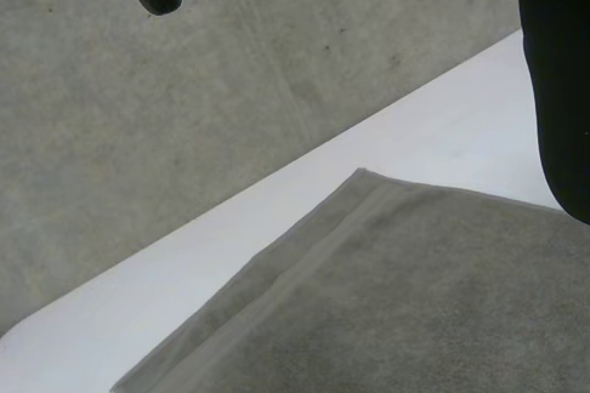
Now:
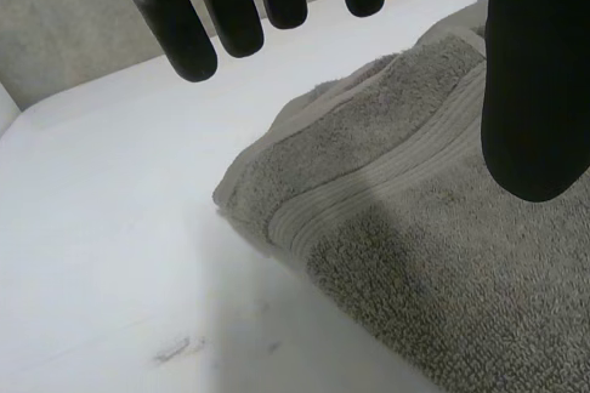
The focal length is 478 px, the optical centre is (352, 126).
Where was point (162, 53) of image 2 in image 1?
[127, 256]
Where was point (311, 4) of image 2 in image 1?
[261, 183]
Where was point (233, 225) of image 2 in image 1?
out of view
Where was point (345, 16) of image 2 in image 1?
[298, 205]
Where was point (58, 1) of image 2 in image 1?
[21, 233]
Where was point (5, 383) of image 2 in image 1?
out of view
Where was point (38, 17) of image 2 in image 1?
[1, 252]
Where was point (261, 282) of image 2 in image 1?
out of view
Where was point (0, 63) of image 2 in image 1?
out of view
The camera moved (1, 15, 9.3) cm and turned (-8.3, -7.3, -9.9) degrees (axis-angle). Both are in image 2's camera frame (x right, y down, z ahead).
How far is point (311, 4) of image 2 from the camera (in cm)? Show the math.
Same point in image 1: (261, 183)
Lens distortion: small
Without the rotation = (261, 183) rotated by (8.3, 7.3, 9.9) degrees = (321, 102)
Shift in y = 102 - 4 = 98 px
Pixels from centre = 102 - 126 = -24 px
Depth = (focal length × move down - pixels from centre × move ahead) / shift = (478 × 15 - (-24) × 9.3) / 98 = (7170 - (-223.2)) / 98 = 7393.2 / 98 = 75.4 cm
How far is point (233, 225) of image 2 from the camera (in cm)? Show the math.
Same point in image 1: out of view, so can't triangulate
Estimated depth ≈ 29.8 cm
